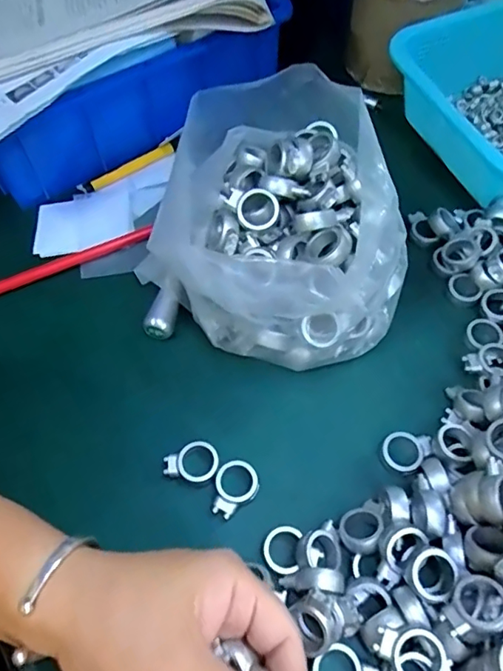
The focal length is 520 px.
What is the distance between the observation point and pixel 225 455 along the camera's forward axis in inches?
13.01

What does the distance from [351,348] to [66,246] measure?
238 millimetres

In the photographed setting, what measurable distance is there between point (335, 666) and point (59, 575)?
15.2 centimetres

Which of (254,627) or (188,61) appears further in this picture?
(188,61)

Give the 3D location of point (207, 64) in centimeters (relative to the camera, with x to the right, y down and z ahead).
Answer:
(-3.7, -22.5, 43.6)

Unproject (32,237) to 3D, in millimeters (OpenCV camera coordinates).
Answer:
(-177, -79, 422)

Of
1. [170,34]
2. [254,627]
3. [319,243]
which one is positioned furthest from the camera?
[170,34]

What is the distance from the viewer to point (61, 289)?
400mm

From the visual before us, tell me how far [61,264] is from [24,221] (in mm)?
58

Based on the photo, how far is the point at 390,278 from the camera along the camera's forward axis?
0.35 metres

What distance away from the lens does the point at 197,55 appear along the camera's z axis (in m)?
0.42

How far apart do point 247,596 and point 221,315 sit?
0.579 feet

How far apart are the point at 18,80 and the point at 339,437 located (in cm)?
33.8

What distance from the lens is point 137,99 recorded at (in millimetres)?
427

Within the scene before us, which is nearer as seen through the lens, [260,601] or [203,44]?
[260,601]

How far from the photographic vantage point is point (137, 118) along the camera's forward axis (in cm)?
44.4

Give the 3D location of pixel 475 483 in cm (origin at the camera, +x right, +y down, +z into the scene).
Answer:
(12.2, 8.1, 28.6)

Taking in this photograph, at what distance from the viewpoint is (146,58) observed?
0.40 m

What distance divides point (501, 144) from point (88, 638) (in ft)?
1.55

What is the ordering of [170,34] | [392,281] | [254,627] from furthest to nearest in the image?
[170,34], [392,281], [254,627]

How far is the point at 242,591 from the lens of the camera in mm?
224

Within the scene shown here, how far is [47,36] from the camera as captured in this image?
0.39 meters
